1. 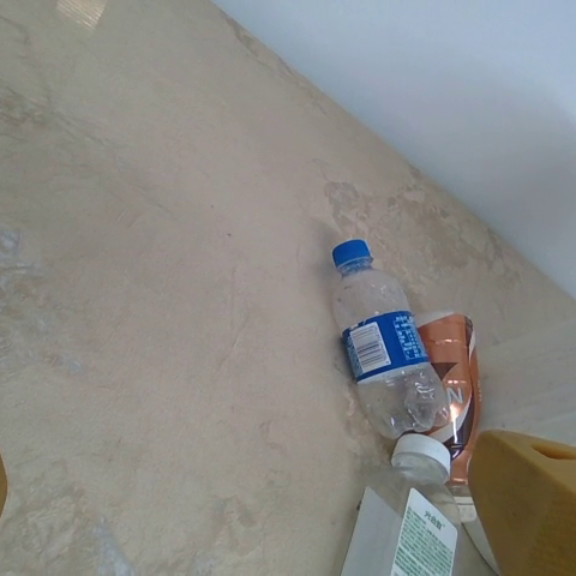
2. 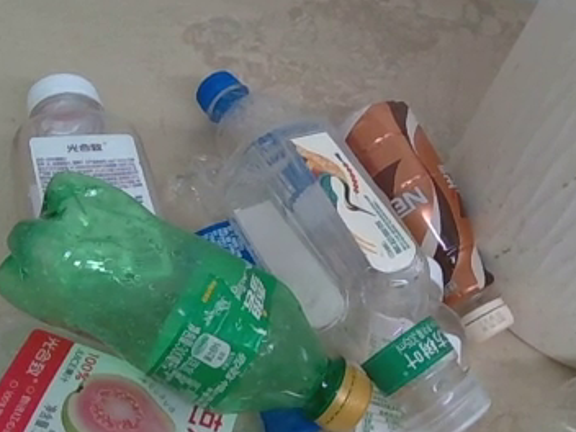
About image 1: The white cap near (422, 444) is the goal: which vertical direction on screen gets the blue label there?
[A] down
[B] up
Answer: [A] down
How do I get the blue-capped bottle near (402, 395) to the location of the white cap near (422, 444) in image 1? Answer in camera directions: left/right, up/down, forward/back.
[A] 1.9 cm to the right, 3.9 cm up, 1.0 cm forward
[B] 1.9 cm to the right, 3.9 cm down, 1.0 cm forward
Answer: [B] 1.9 cm to the right, 3.9 cm down, 1.0 cm forward
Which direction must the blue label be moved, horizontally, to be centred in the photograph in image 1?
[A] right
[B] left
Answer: [B] left
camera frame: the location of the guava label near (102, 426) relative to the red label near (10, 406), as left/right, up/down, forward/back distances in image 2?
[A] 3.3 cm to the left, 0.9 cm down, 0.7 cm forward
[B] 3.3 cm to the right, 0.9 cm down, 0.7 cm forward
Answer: [B] 3.3 cm to the right, 0.9 cm down, 0.7 cm forward
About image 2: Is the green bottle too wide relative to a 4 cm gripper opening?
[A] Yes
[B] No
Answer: [A] Yes
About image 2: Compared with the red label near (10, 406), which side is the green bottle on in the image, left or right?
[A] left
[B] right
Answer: [B] right
